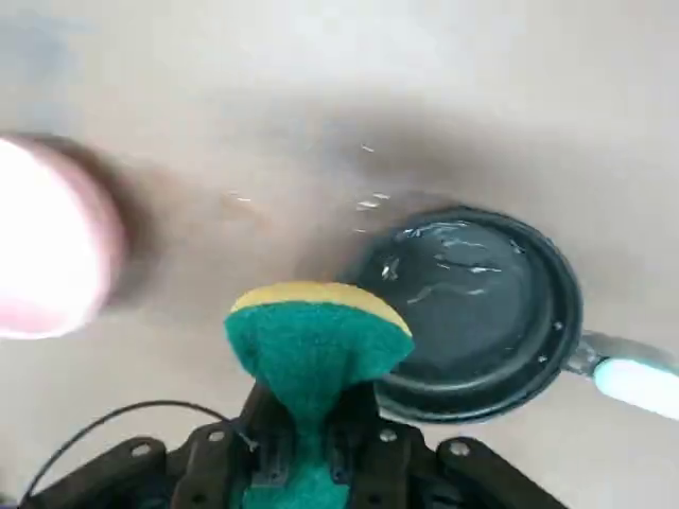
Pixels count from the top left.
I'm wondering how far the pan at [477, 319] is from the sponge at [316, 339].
It's about 19.7 cm.
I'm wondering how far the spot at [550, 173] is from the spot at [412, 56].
It's about 10.9 cm.
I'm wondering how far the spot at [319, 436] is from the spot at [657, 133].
It's about 25.3 cm.
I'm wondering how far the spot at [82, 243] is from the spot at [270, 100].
It's about 14.0 cm.
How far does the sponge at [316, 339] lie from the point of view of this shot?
12.4 cm, roughly.
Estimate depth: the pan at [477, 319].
Around 29.1 cm.
